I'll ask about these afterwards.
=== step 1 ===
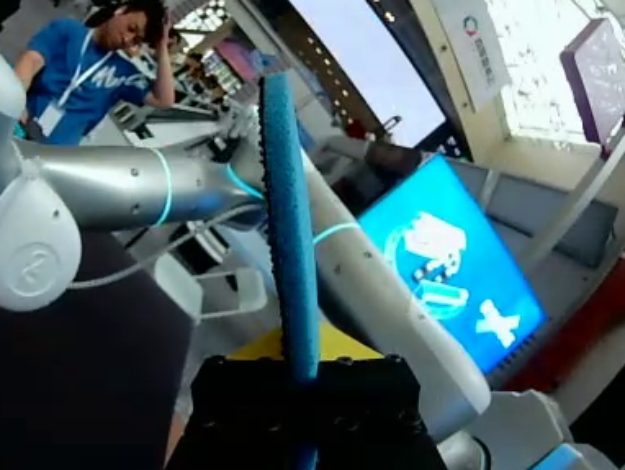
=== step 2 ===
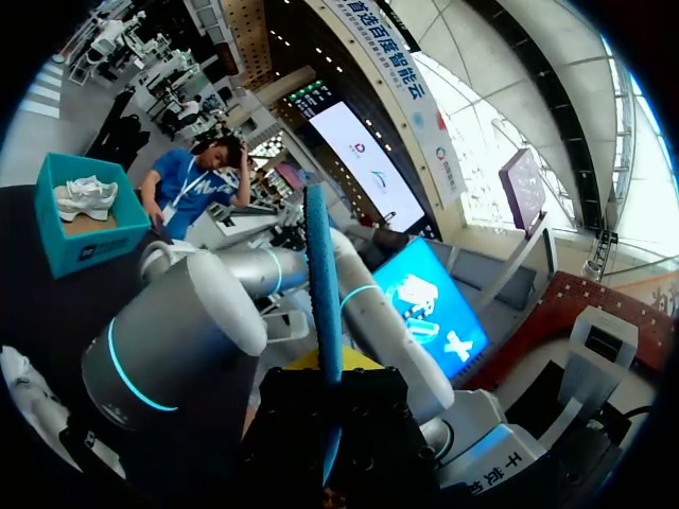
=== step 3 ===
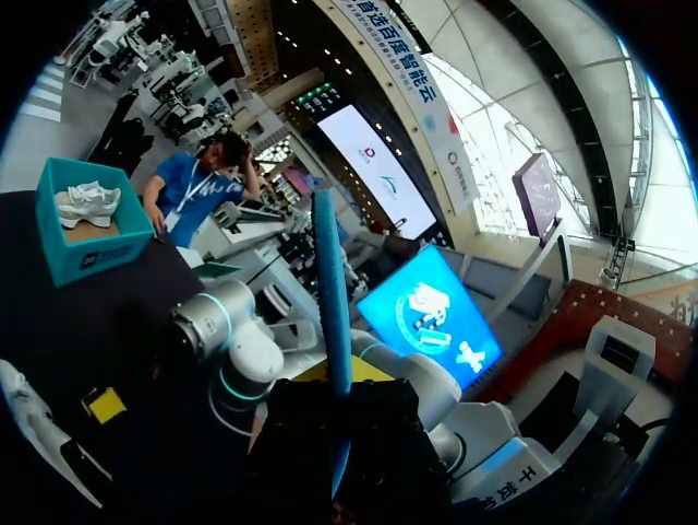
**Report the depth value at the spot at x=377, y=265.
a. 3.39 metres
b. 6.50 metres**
b.

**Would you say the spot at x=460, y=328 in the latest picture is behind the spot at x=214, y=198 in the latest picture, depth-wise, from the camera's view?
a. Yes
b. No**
a.

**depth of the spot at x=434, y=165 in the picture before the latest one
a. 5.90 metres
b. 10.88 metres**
a.

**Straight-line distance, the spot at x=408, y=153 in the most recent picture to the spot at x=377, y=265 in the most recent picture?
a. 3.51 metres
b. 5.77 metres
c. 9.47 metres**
a.

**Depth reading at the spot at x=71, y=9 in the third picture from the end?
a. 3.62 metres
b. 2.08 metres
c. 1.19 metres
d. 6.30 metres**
a.

